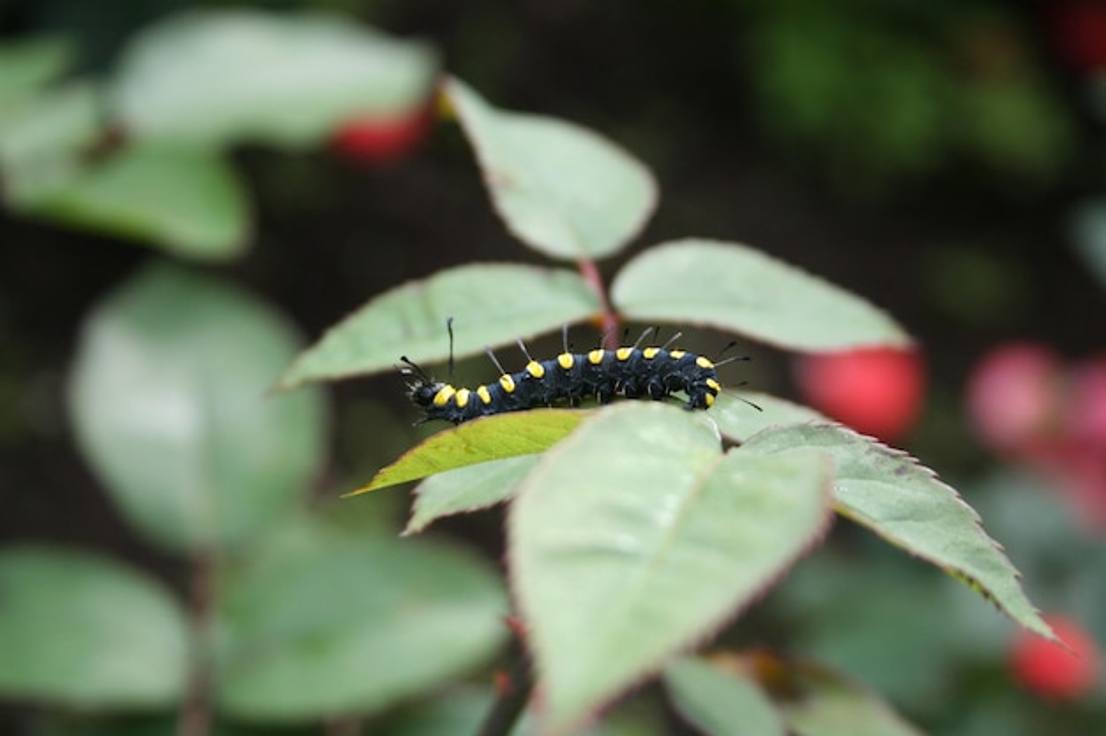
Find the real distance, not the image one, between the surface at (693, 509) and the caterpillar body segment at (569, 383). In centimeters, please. 5.4 centimeters.
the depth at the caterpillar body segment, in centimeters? 21.2 centimeters.
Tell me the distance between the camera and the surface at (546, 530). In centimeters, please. 15.5 centimeters.
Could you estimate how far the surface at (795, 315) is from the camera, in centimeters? 21.0 centimeters.
